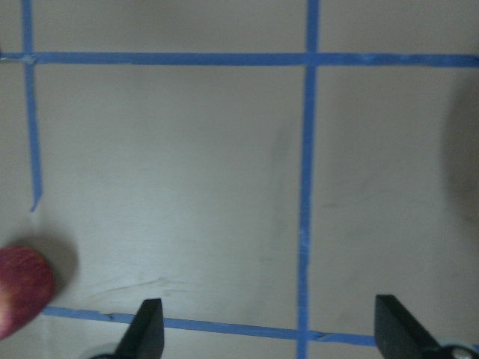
Input: State the lateral offset of the apple at (27, 280) with respect to the gripper tips.
1: right by 0.200m
2: left by 0.200m
Output: 2: left by 0.200m
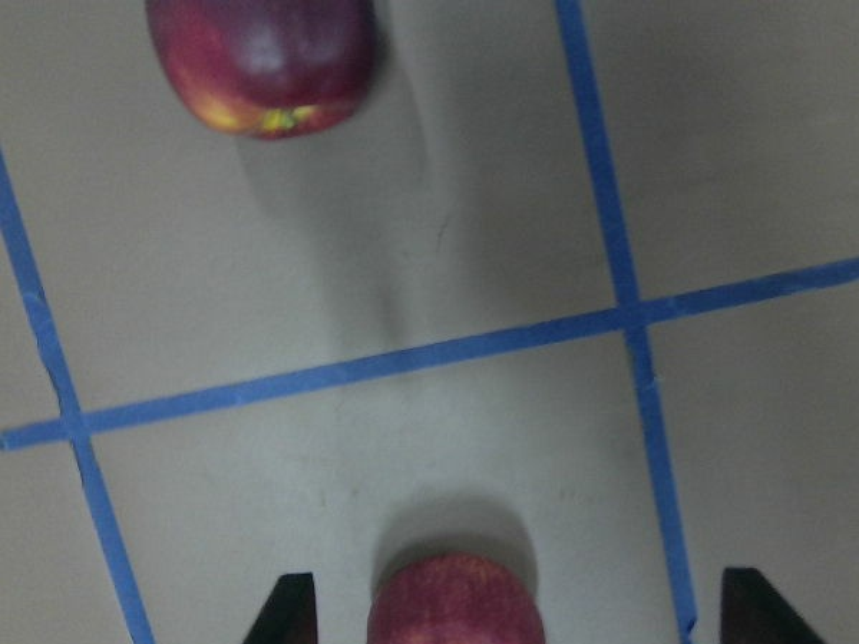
Input: State the lateral offset of the apple at (453, 623) with respect to the gripper tips. (Unit: m)
Output: left by 0.016m
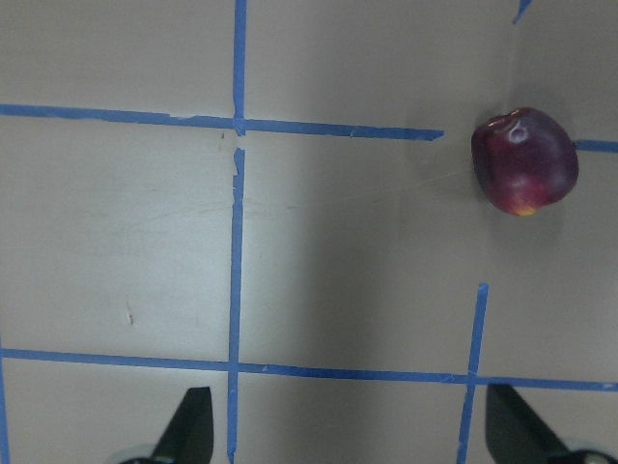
Input: State the lateral offset of the apple at (524, 157) with respect to the gripper tips.
1: left by 0.153m
2: right by 0.153m
Output: 2: right by 0.153m
